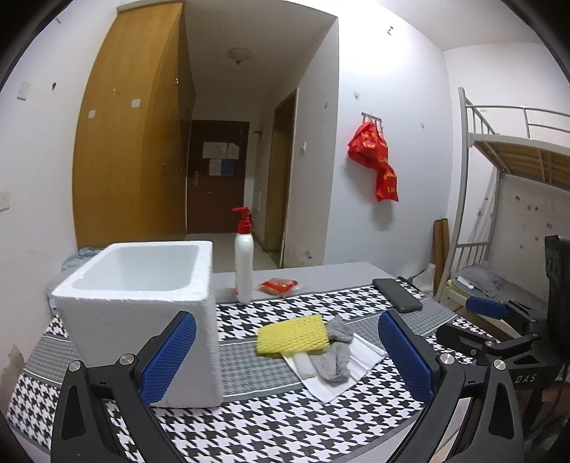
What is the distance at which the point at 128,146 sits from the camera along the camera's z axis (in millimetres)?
1005

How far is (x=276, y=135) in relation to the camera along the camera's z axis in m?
2.637

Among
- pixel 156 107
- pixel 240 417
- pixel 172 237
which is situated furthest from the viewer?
pixel 172 237

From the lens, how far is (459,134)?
1.644 m

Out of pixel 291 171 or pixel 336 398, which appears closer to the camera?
pixel 336 398

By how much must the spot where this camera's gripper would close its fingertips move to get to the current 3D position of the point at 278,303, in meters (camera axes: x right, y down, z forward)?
(-0.017, 0.086, 0.333)

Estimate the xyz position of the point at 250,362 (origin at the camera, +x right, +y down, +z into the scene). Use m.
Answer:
(-0.055, 0.172, 0.294)

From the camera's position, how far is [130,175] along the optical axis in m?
1.073

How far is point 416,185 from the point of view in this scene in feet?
5.601

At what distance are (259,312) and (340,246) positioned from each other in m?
1.271

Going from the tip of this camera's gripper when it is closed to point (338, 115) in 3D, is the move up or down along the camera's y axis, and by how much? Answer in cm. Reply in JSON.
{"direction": "up", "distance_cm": 95.5}

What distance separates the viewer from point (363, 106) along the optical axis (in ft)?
4.340

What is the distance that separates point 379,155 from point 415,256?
1181 millimetres

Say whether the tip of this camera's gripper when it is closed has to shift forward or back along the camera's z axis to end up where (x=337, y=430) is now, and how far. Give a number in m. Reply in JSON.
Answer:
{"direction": "forward", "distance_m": 0.056}

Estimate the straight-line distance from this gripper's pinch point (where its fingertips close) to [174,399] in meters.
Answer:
0.200

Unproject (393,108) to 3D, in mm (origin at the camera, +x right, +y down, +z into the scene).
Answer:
(885, -1162, 1399)

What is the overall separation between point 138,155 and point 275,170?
1.956 m

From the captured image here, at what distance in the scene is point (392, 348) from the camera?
0.293ft

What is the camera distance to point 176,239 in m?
2.590

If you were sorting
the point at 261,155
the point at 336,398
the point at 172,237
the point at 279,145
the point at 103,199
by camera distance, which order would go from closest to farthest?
the point at 336,398 < the point at 103,199 < the point at 172,237 < the point at 279,145 < the point at 261,155

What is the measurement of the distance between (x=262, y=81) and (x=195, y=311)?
11.699ft

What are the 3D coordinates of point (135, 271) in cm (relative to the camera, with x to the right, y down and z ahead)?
(-23.2, 3.7, 27.8)

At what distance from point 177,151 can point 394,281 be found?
274.1 cm

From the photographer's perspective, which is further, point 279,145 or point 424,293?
point 279,145

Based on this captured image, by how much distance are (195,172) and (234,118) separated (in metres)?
1.203

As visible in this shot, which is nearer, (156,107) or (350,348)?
(350,348)

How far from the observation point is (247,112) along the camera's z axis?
337.2cm
